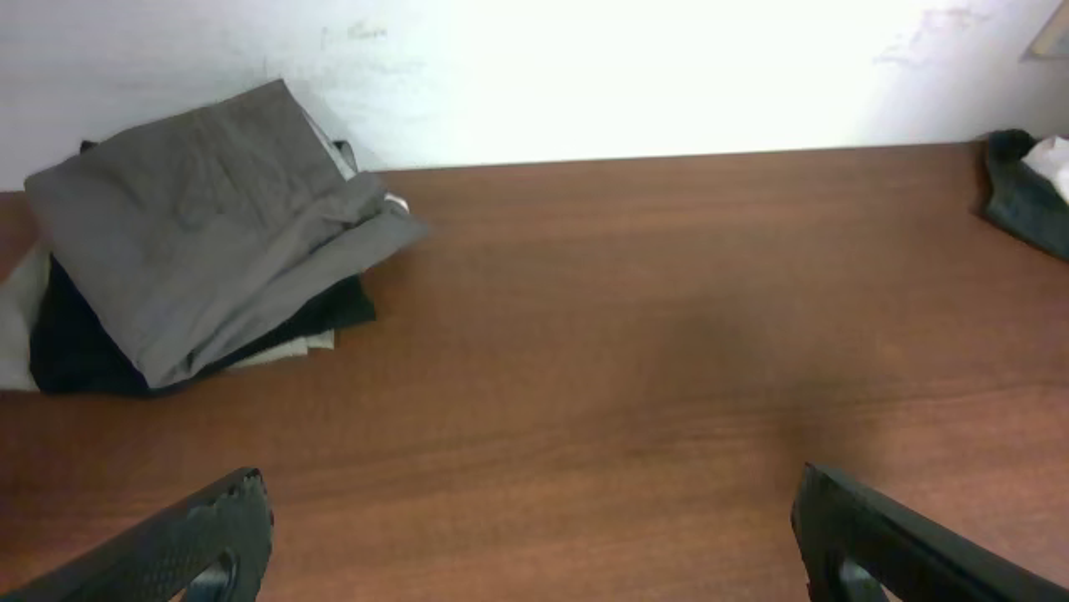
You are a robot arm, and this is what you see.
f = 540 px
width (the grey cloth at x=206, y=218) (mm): 249
